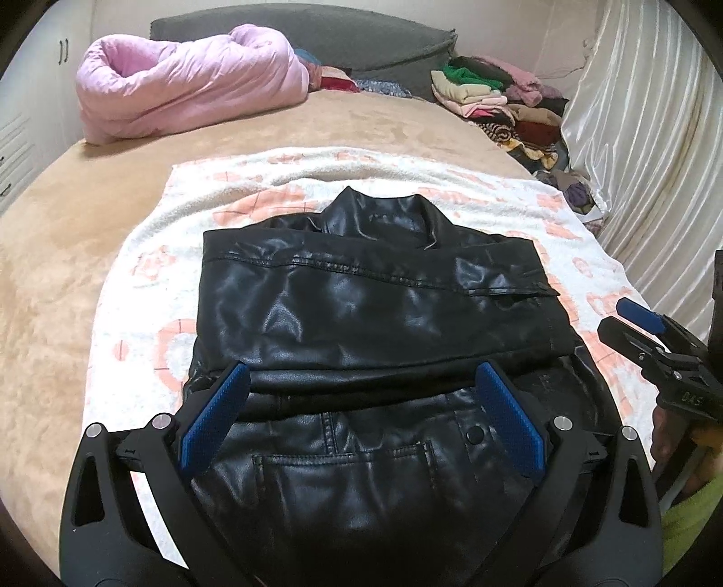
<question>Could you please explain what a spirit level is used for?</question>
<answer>A spirit level is used to check whether a surface is perfectly horizontal or vertical.</answer>
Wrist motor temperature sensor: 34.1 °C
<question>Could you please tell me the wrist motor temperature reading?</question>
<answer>34.1 °C</answer>
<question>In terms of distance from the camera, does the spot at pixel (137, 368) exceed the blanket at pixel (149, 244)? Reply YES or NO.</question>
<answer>NO</answer>
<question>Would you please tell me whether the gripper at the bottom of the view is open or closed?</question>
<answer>It is open.</answer>
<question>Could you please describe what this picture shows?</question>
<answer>A black leather-look garment lies folded on a patterned white and orange cloth on a bed, with a pink comforter and a pile of clothes behind it and gripper jaws in the foreground.</answer>
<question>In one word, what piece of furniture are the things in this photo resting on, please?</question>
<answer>Bed</answer>
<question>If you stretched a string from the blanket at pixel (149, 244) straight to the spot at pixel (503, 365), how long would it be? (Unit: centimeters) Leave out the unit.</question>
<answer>43.9</answer>
